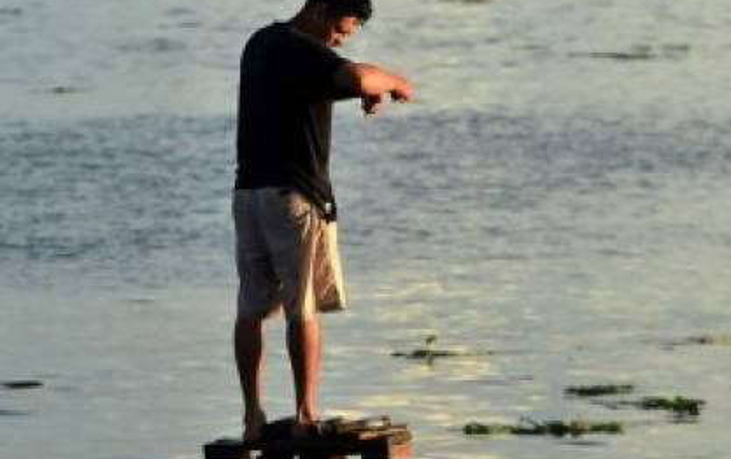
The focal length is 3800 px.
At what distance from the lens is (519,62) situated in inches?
2224

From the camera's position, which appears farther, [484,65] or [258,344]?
[484,65]

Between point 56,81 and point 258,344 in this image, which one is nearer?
point 258,344

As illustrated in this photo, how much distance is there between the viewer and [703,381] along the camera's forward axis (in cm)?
2624

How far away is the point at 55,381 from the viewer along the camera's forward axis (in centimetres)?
2664

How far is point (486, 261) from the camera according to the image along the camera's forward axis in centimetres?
3297

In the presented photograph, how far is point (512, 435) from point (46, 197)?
14521mm

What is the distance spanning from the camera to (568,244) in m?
34.3

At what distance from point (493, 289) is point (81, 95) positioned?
20758 mm

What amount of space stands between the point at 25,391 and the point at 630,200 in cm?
1270

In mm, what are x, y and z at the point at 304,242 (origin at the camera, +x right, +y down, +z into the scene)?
(-249, 53, 15383)

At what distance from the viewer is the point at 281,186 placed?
15.4 m

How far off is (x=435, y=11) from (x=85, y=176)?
28.5m

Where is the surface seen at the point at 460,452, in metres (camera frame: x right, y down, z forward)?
(0.59, 1.40, 23.72)

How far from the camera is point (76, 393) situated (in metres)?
26.1

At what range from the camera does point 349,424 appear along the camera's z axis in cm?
1478

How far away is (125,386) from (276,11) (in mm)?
43894

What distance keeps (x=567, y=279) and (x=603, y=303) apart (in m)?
1.62

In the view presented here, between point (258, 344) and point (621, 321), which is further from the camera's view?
point (621, 321)

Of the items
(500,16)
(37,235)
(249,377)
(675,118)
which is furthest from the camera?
(500,16)

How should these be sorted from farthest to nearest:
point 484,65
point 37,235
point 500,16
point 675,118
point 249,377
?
point 500,16 → point 484,65 → point 675,118 → point 37,235 → point 249,377

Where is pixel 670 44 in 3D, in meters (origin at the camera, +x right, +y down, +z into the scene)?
(4.79, -2.90, 59.63)

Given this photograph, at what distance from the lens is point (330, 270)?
1557cm
